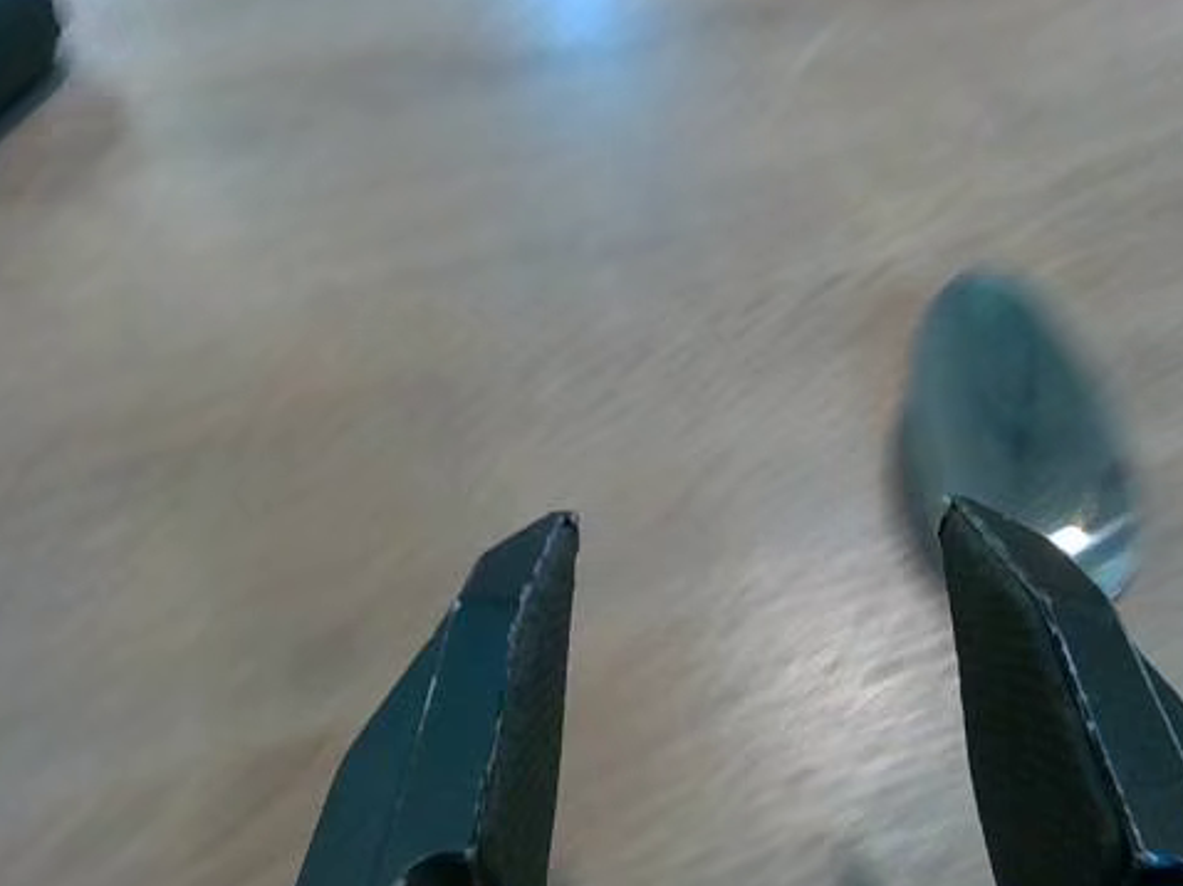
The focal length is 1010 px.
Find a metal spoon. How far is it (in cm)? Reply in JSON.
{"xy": [1008, 426], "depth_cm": 18.3}
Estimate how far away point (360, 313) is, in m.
0.21
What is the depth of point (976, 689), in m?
0.09
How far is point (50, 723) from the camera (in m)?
0.16
